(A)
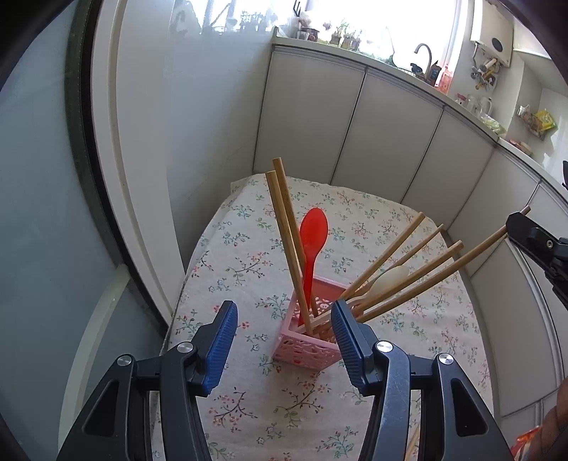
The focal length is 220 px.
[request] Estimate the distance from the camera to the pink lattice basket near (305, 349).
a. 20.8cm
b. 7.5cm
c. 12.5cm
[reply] a
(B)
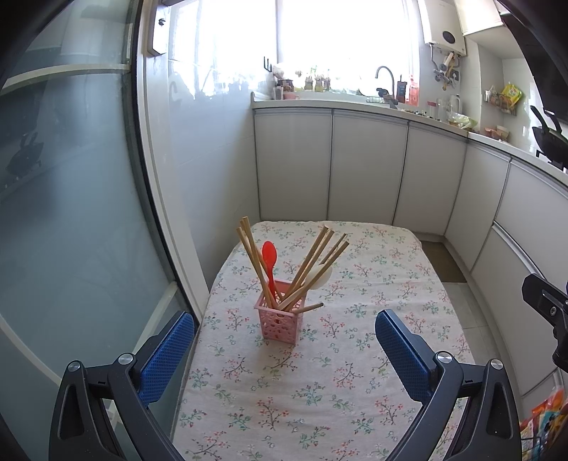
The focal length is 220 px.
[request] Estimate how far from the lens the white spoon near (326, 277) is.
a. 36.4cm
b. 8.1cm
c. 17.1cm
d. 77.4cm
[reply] a
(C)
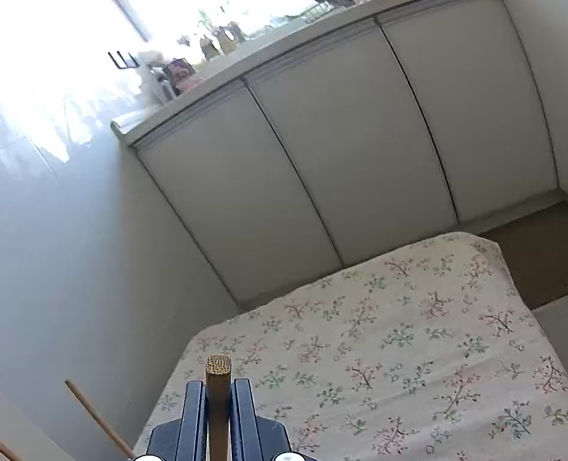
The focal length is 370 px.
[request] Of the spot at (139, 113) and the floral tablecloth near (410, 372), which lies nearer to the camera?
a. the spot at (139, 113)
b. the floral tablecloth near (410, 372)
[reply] b
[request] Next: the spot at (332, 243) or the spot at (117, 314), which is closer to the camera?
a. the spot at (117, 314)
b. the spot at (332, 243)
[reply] a
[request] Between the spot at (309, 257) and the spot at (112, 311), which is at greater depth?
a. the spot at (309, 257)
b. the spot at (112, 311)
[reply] a
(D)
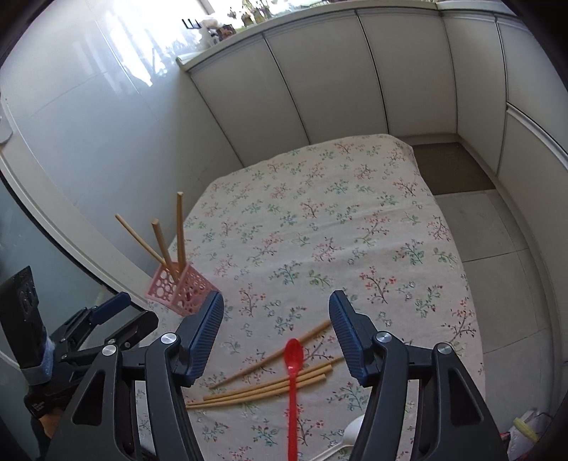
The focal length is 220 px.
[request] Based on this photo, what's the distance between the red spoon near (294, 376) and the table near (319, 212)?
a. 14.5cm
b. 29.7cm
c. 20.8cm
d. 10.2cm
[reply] b
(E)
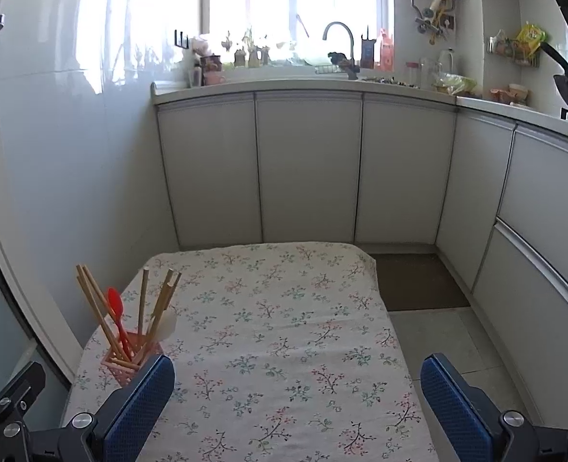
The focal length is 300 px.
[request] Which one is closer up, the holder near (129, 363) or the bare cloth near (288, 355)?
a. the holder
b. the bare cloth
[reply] a
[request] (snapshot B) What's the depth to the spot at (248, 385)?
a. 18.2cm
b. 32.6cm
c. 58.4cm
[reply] b
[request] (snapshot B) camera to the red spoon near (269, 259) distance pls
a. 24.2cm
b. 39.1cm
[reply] b
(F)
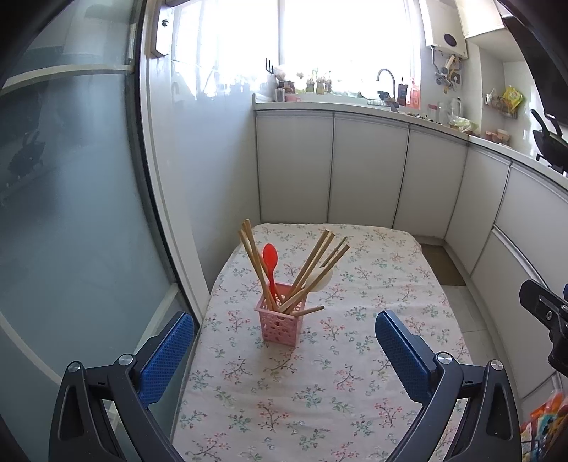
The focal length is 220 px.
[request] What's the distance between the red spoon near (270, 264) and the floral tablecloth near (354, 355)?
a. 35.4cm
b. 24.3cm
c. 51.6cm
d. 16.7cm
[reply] b
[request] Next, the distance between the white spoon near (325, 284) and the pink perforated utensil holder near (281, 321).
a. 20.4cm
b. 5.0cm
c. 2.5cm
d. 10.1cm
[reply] d
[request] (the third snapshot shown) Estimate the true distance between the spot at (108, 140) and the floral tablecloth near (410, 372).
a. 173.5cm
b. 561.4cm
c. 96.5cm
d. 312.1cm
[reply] c
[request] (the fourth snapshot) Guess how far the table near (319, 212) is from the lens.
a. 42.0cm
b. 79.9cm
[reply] a
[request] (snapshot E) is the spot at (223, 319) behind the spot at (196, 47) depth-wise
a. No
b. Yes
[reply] a
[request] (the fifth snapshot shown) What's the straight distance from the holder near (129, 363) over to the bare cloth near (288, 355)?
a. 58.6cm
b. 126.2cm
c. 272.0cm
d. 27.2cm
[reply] d
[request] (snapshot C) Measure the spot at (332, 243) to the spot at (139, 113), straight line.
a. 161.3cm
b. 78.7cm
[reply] b
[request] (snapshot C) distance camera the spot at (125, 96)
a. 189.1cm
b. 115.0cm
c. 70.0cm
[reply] b
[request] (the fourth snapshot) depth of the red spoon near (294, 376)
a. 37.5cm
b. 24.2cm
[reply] b
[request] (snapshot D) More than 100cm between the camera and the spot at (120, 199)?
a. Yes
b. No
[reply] b
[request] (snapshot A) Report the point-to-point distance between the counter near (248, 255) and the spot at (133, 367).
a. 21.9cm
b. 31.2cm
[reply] b
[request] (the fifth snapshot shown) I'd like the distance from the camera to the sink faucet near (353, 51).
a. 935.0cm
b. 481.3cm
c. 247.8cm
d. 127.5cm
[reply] d
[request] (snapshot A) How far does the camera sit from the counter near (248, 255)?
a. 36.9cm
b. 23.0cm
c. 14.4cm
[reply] a
